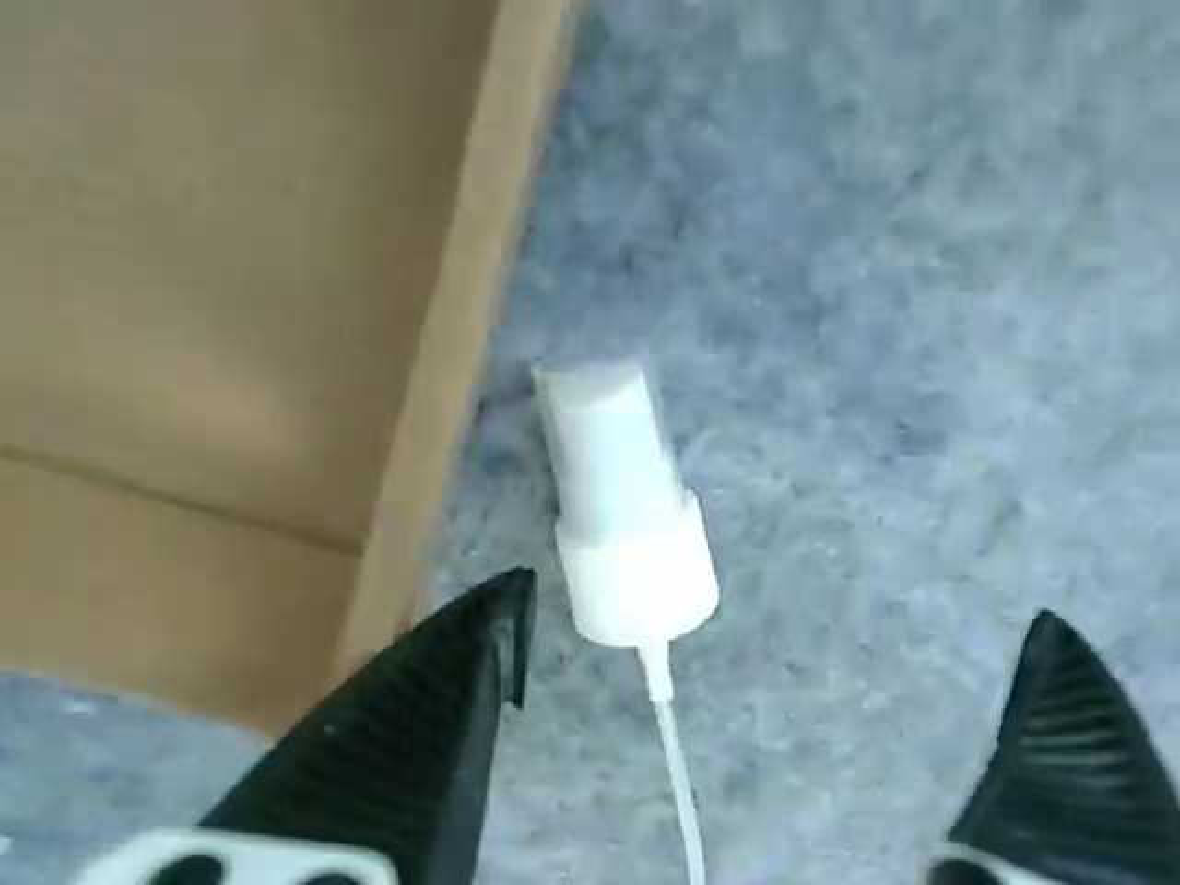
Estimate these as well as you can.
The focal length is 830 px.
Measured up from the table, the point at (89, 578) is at 2.4 centimetres.
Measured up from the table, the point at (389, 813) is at 6.3 centimetres.
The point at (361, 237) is 0.0 centimetres above the table.
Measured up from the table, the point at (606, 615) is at 2.0 centimetres.
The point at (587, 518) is 1.7 centimetres above the table.
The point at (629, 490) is 1.6 centimetres above the table.
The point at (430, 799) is 6.0 centimetres above the table.
